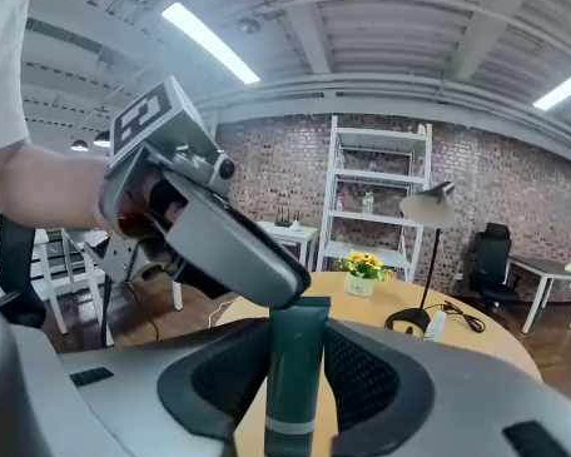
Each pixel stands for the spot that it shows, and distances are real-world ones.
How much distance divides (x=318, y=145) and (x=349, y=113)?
0.65m

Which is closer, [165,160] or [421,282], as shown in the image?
[165,160]

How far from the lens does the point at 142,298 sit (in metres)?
1.74

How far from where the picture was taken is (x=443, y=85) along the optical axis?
53.56 inches

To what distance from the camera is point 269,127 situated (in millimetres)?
2770

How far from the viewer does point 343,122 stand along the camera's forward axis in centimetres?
233.8

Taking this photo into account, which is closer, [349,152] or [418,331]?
[418,331]

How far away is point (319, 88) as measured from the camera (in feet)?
6.82

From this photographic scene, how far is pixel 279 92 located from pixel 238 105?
103.4 cm

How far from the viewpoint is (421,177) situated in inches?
79.25

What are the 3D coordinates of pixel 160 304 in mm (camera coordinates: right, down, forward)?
(-1294, 788, 1709)

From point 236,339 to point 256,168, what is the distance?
3050 millimetres

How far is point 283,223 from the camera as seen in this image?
2.38m

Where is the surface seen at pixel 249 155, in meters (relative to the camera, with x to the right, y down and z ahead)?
(-0.591, -1.180, 2.948)

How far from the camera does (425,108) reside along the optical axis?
186.4 centimetres

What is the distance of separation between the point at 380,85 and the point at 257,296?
8.644 ft

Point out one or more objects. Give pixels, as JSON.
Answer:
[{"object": "dark green tube", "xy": [289, 406]}]

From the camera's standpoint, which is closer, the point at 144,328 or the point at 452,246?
the point at 144,328
